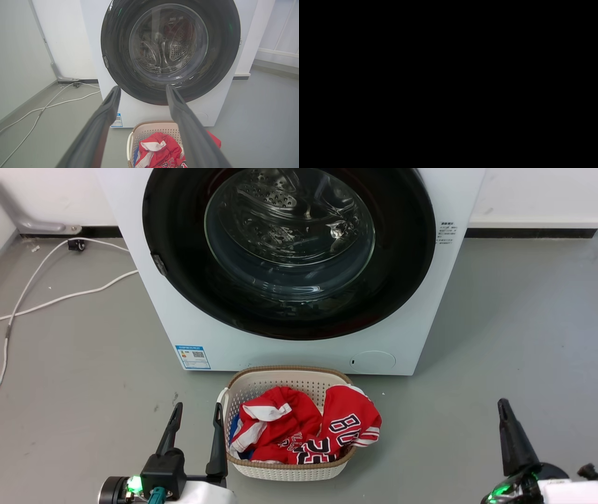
From this vantage point, how far off is the door seen at (116, 46), in centimetres? Reply in plain English.

I'd estimate 42.0 cm.

From the camera, how far is the surface at (30, 79), in centimetres? Reply in plain English.

That's 86.3 cm.

From the camera's point of view, is the surface at (256, 82) or the surface at (246, 156) farther away? Reply in plain English.

I'd go with the surface at (256, 82).

Which is farther out, the surface at (64, 107) or the surface at (271, 85)? Reply in plain English.

It's the surface at (271, 85).

From this vantage point, how far off is the surface at (65, 115), in centimetres? Reply in plain English.

About 81.1 cm from the camera.

Does the surface at (232, 50) sit beyond the 20 cm mark from the camera?

Yes.

How long would a straight line from the surface at (65, 115) to the door seen at (116, 46) be, in centimetres? Reply in plain English.

Around 72.7 cm.

Can you measure the surface at (256, 82) to the surface at (271, 85), in centimetres? Reply in plain English.

About 12.3 cm.

